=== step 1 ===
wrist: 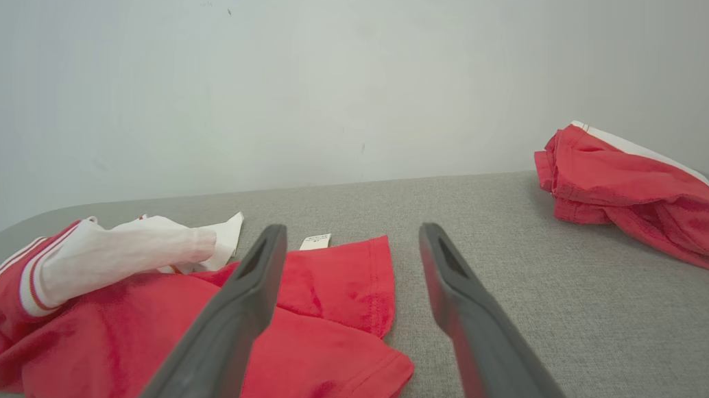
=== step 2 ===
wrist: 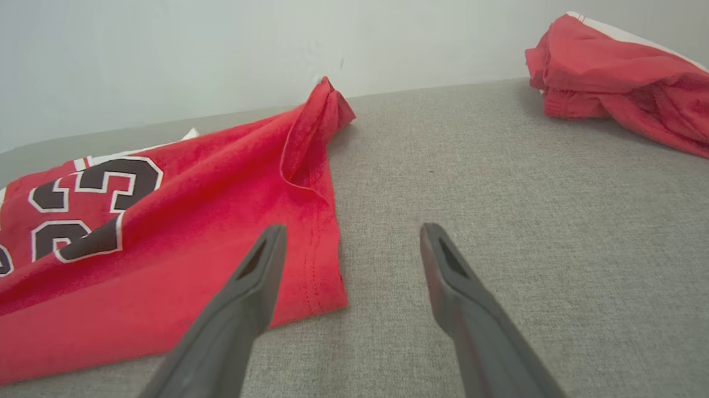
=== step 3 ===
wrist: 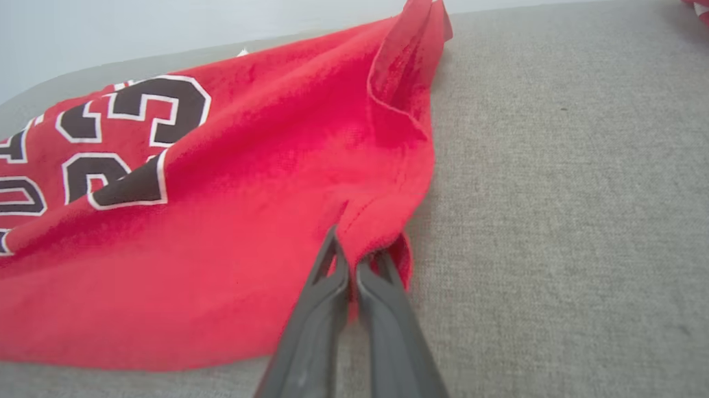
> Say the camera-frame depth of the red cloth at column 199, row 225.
Roughly 16.1 centimetres
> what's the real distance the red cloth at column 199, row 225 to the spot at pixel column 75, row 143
Roughly 8.4 centimetres
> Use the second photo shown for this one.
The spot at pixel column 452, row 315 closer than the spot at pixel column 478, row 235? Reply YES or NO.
YES
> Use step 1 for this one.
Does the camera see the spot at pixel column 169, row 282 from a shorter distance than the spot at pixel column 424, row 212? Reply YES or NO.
YES
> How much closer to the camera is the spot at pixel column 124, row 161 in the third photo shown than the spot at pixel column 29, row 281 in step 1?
2.8 centimetres
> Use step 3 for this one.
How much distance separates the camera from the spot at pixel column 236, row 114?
Roughly 16.5 centimetres
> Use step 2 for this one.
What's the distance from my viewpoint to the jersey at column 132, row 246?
Roughly 21.1 centimetres
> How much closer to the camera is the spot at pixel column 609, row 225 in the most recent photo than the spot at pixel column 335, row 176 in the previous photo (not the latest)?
12.7 centimetres
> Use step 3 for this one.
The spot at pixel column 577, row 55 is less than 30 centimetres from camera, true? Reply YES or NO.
YES
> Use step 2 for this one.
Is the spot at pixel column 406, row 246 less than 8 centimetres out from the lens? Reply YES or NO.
NO
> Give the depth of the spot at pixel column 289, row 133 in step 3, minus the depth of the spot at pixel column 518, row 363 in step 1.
11.1 centimetres
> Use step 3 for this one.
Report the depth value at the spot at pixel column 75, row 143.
Roughly 17.4 centimetres
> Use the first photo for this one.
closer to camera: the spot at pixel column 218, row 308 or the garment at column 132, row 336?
The spot at pixel column 218, row 308
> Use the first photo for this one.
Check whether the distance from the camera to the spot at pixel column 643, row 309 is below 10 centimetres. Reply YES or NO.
NO
